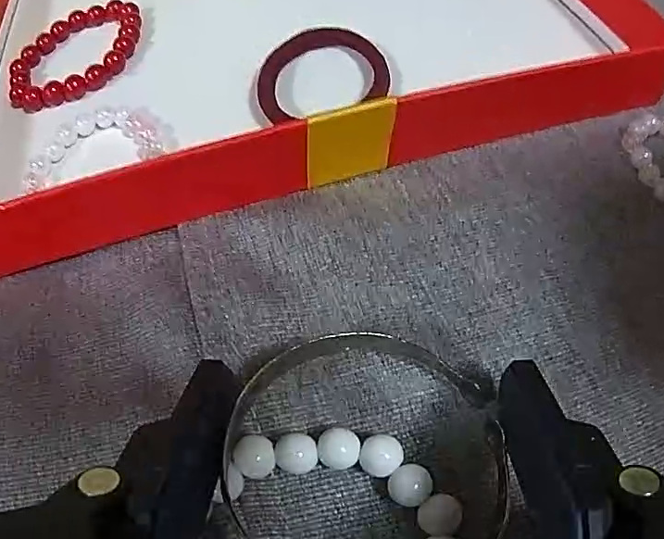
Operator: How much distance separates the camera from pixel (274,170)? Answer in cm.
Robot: 15.8 centimetres
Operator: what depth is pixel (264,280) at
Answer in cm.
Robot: 15.2 centimetres
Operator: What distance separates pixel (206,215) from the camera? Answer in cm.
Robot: 16.6 centimetres
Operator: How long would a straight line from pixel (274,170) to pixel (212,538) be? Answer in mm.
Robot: 98 millimetres
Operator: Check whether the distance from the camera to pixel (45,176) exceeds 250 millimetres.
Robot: No
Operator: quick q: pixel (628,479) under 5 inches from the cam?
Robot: Yes
